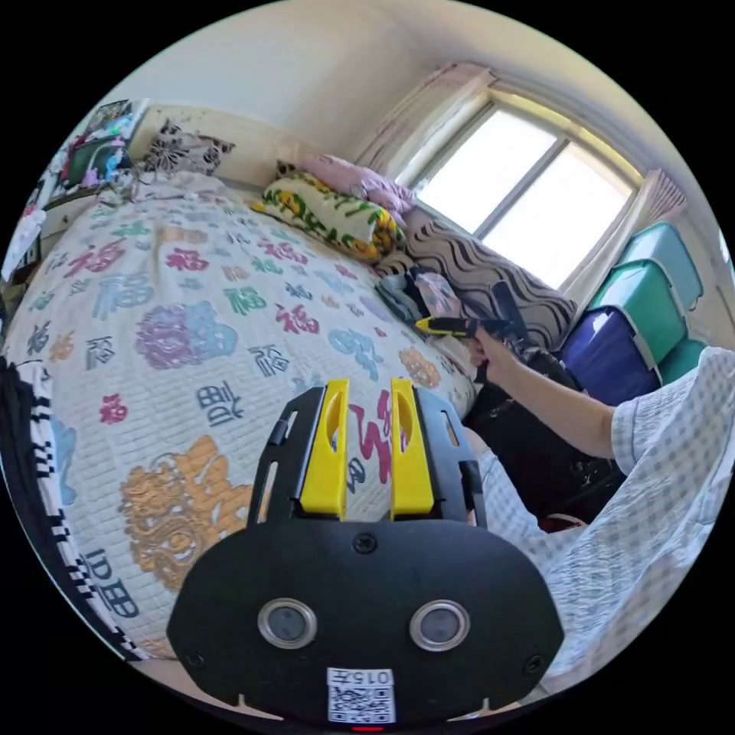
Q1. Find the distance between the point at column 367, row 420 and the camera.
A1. about 407 millimetres

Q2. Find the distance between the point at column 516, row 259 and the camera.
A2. about 1185 millimetres

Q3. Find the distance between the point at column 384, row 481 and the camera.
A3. about 344 millimetres

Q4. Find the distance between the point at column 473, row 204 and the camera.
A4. about 1240 millimetres

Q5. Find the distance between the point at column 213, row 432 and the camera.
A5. about 236 millimetres

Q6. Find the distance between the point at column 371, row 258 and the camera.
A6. about 1206 millimetres

